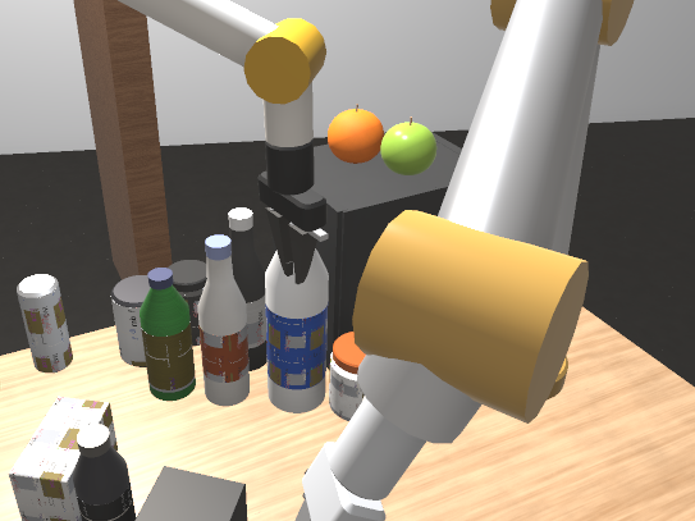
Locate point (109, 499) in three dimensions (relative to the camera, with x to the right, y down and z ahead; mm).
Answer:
(-226, 228, 673)

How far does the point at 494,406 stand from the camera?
400 millimetres

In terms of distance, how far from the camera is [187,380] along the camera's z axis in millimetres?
928

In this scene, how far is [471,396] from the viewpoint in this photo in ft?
1.327

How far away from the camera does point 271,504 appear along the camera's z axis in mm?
803

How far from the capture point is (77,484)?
2.189ft

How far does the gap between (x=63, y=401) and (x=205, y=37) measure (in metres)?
0.468

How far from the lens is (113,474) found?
0.669 metres

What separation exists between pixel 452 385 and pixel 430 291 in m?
0.056

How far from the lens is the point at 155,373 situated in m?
0.908

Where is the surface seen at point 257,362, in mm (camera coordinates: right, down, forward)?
(-123, 140, 986)

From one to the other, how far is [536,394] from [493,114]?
195 millimetres

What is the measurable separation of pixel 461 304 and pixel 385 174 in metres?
0.585

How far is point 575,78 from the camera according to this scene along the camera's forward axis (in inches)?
20.71

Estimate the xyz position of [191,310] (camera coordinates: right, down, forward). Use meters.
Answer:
(-0.216, 0.069, 0.985)

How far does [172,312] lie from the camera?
0.867m
